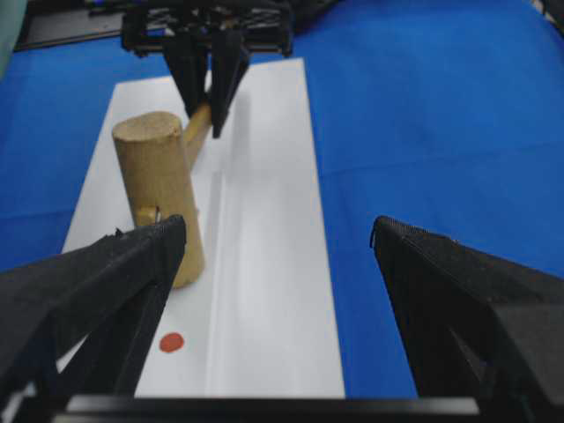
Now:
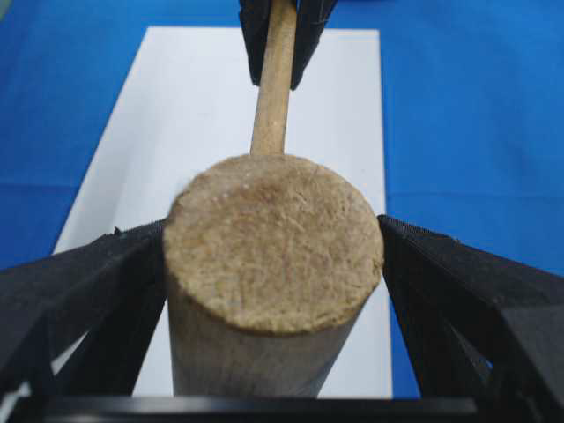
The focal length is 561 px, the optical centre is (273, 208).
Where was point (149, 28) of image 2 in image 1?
[117, 84]
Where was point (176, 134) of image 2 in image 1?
hidden
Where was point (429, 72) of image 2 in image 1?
[346, 82]
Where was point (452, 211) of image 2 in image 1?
[372, 178]
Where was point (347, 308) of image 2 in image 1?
moved
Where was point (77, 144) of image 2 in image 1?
[69, 178]
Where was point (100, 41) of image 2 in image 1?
[77, 101]
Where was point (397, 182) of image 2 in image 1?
[327, 165]
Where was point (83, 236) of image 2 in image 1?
[82, 242]
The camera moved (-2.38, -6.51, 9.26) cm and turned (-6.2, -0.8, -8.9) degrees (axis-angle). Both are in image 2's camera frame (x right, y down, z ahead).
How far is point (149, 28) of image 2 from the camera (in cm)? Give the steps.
Same point in image 1: (117, 84)
Lens distortion: small
Without the rotation = (117, 84) rotated by (6.2, 0.8, 8.9) degrees = (147, -4)
Disparity in y = -4 - 28 = -32 px
Pixels from centre = -4 - 208 = -212 px
Depth = (focal length * move down - pixels from centre * move ahead) / disparity = (561 * (-6.51) - (-212) * 9.26) / (-32) = (-3652.11 - (-1963.12)) / (-32) = -1688.99 / (-32) = 52.8 cm
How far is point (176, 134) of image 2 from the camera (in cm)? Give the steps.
Same point in image 1: hidden, so can't triangulate
Depth by eye ≈ 43.4 cm
